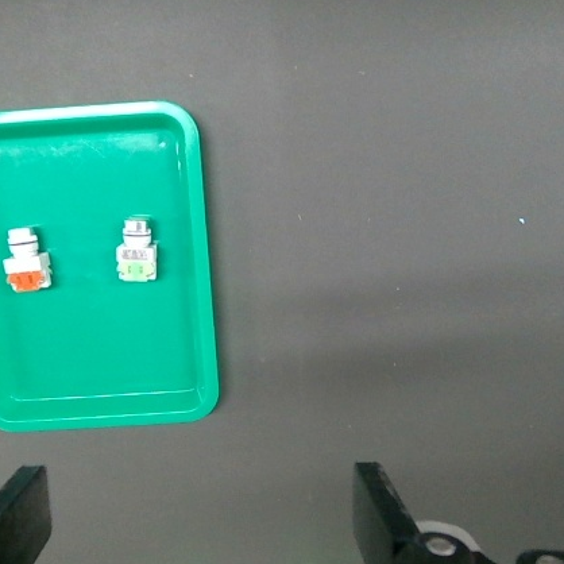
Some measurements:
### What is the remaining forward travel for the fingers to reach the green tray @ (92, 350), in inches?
16.3 in along the approach axis.

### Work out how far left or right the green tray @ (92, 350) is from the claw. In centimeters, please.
Best guess: 15.0 cm left.

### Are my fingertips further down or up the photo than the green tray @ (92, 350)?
In the photo, the fingertips appear further down.

